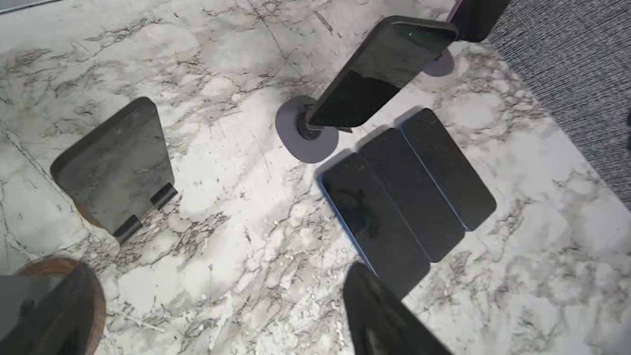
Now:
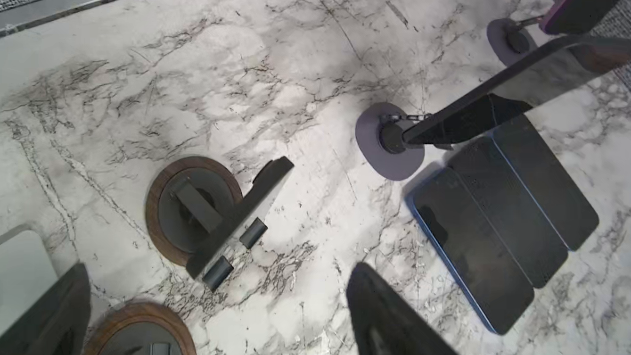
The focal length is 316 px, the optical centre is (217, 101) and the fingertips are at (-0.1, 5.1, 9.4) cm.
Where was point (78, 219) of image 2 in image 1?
[8, 183]
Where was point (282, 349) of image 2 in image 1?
[188, 305]
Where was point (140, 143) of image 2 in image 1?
[73, 120]
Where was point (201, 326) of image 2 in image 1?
[113, 281]
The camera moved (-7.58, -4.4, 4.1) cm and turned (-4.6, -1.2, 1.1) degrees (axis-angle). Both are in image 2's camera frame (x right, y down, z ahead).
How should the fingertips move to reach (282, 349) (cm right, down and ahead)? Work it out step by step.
Same point in image 1: (188, 305)
Lens distortion: small
Without the rotation = (188, 305) rotated by (4.6, 1.2, -1.1) degrees = (199, 271)
Parallax in x = 199 - 282 = -83 px
Pixels from centre = 199 - 217 = -18 px
Depth = (focal length * move right - pixels from centre * move ahead) / parallax = (316 * (-7.58) - (-18) * 4.1) / (-83) = (-2395.28 - (-73.8)) / (-83) = -2321.48 / (-83) = 28.0 cm
Right of the camera: about 5.8 cm
Down from the camera: about 20.5 cm
Offset = (right, down, depth) - fingertips = (5.8, 20.5, 28.0) - (-0.1, 5.1, 9.4) = (5.9, 15.4, 18.6) cm
Would the fingertips close on that exact spot? no
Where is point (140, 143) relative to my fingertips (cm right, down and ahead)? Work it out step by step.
Same point in image 1: (73, 120)
Lens distortion: small
Without the rotation = (73, 120) rotated by (4.6, 1.2, -1.1) degrees = (81, 97)
Parallax in x = 81 - 140 = -59 px
Pixels from centre = 81 - 217 = -136 px
Depth = (focal length * move right - pixels from centre * move ahead) / parallax = (316 * (-7.58) - (-136) * 4.1) / (-59) = (-2395.28 - (-557.6)) / (-59) = -1837.68 / (-59) = 31.1 cm
Right of the camera: about -7.6 cm
Down from the camera: about 3.9 cm
Offset = (right, down, depth) - fingertips = (-7.6, 3.9, 31.1) - (-0.1, 5.1, 9.4) = (-7.5, -1.2, 21.7) cm
Would the fingertips close on that exact spot? no
